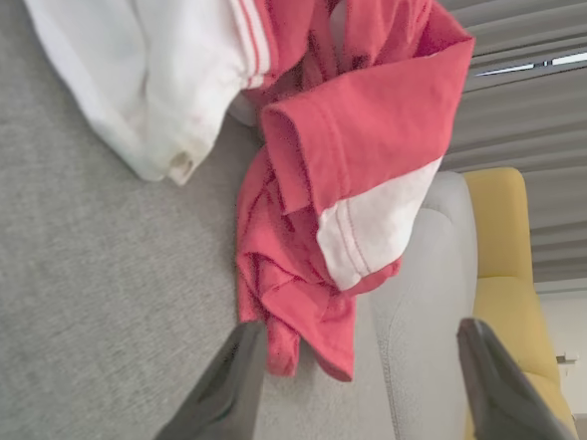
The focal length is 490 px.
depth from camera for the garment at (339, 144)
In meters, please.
0.191 m
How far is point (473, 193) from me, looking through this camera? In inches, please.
106.6 in
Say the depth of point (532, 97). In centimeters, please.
326.8 cm
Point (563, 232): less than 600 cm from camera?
yes
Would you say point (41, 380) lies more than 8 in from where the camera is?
no
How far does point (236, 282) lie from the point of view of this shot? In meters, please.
0.200 m
